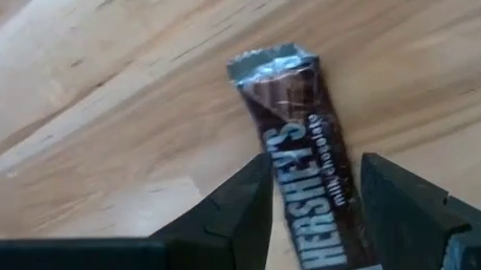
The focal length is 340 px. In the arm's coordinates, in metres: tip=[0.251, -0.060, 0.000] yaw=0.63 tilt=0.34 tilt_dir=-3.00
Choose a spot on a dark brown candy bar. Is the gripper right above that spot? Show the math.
Dark brown candy bar: pixel (304, 172)
Where the gripper would land: (328, 158)
Gap right in the picture ≈ -0.008 m
Gap up in the picture ≈ -0.006 m
Picture right, in the arm's axes = (cos(yaw), sin(yaw)) = (cos(0.63), sin(0.63)) = (0.808, 0.589)
Picture up, in the arm's axes = (-sin(yaw), cos(yaw)) = (-0.589, 0.808)
Move = gap right · picture right + gap up · picture up = -0.008 · (0.808, 0.589) + (-0.006) · (-0.589, 0.808) = (-0.003, -0.010) m
Goal = tip + move = (0.251, -0.060) + (-0.003, -0.010) = (0.248, -0.070) m
Length of the move = √((-0.003)² + (-0.010)²) = 0.010 m
Lined up (within 0.02 m)? 0.010 < 0.02, so yes
